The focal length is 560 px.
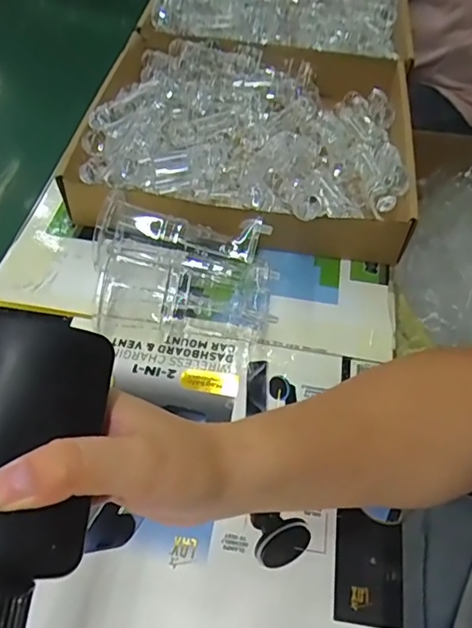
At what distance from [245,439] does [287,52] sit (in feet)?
1.69

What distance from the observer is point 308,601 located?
12.93 inches

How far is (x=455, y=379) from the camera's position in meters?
0.35

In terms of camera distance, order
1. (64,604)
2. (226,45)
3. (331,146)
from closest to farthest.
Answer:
1. (64,604)
2. (331,146)
3. (226,45)

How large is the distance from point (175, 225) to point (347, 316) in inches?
6.24

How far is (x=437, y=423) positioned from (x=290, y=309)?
164mm

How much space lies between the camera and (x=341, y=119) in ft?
1.98

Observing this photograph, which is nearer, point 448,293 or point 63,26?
point 448,293

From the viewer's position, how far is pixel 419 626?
46.0 centimetres

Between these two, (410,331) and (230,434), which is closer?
(230,434)

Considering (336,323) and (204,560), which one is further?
(336,323)

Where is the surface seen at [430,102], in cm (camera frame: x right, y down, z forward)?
(30.5, -33.1, 86.1)

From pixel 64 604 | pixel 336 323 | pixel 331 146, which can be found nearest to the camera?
pixel 64 604

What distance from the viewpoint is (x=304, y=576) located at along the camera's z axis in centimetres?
33.6

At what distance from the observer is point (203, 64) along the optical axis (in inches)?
24.18

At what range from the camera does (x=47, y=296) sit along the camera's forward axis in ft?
1.50

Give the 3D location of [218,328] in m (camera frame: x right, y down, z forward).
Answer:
(-0.014, 0.011, 0.442)

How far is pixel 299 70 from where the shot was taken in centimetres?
63.6

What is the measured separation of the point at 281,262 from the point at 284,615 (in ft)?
0.90

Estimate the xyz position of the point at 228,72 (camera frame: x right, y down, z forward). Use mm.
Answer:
(-8, -269, 611)

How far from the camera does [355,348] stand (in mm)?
436

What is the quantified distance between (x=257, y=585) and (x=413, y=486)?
4.29 inches

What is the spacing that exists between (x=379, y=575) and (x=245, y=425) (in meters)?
0.14
